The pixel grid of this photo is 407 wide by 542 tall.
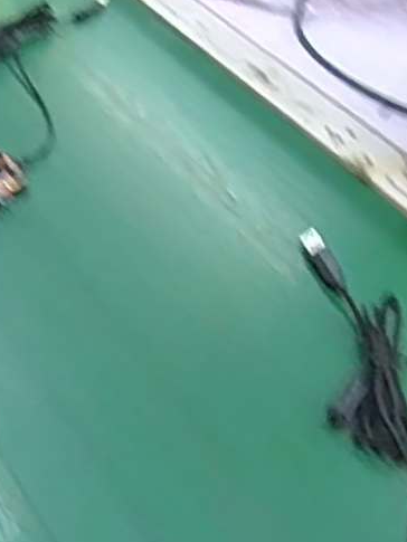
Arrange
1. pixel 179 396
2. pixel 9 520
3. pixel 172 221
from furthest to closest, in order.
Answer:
pixel 172 221 → pixel 179 396 → pixel 9 520

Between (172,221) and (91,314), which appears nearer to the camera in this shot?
(91,314)

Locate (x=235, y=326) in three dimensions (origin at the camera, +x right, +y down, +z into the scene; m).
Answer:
(0.019, 0.035, 0.484)

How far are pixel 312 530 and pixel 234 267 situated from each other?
6.99 inches

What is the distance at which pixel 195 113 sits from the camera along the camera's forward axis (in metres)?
0.616

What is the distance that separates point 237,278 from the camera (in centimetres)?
50.8

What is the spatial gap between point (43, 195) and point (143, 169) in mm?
81

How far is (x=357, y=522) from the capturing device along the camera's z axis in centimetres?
40.7

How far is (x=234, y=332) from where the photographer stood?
482 mm

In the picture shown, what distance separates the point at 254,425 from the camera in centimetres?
44.5

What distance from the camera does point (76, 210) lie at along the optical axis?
1.701ft

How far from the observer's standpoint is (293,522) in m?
0.406

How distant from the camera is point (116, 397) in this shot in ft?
1.454

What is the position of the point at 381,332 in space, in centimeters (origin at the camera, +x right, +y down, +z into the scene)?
(10.8, 3.7, 47.6)

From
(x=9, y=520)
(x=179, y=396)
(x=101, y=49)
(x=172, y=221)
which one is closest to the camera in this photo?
(x=9, y=520)

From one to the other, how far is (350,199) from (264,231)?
0.081 m

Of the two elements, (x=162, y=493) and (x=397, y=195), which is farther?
(x=397, y=195)

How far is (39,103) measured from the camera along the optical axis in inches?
23.49

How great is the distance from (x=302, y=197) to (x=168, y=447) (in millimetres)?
231

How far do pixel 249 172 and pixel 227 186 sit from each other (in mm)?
26

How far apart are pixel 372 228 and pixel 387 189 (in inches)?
1.81

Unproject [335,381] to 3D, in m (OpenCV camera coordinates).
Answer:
(0.079, 0.066, 0.466)

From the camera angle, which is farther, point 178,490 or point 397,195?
point 397,195
